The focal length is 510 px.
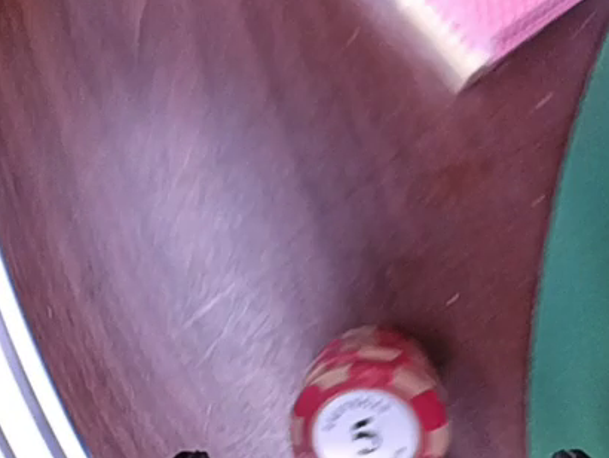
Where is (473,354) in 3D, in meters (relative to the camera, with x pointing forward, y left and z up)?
(0.150, -0.053, -0.040)

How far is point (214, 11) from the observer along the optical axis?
6.33 inches

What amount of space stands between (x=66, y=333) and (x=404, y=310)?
0.404ft

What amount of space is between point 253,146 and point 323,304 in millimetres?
54

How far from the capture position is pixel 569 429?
143 mm

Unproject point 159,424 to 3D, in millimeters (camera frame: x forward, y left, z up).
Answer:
(168, 53, -69)

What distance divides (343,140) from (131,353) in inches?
4.06

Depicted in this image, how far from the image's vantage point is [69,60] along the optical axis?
17.0 centimetres

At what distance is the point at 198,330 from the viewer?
0.164 m

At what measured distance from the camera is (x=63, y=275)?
17.2 cm

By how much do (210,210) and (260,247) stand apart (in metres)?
0.021

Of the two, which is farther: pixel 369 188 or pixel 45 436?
pixel 45 436

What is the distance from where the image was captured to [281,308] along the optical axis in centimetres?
15.9

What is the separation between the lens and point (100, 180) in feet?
0.553

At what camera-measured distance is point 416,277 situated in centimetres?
15.2

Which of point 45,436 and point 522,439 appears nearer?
point 522,439

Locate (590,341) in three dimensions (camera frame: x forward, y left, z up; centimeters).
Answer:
(14.2, -9.1, -3.7)

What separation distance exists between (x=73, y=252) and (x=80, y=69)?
0.066 metres

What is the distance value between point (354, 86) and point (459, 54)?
37 mm

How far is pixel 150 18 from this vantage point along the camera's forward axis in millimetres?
165
